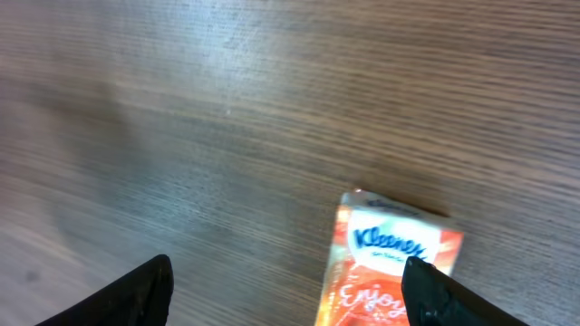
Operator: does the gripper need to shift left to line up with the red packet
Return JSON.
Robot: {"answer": false}
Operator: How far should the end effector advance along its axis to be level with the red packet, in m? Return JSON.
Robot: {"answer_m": 0.028}
